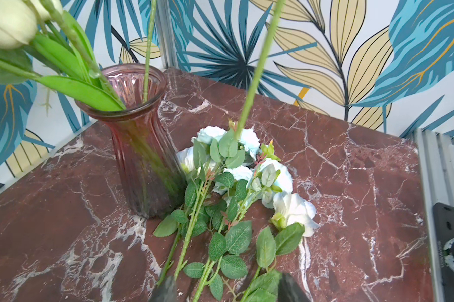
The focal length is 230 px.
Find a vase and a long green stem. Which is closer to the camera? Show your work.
Vase: at (152, 177), depth ≈ 32.2 cm
Long green stem: at (145, 90), depth ≈ 29.0 cm
Depths: 29.0 < 32.2
Closer to the camera: long green stem
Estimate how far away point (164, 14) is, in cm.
66.4
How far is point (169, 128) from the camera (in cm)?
54.1
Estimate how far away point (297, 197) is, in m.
0.344
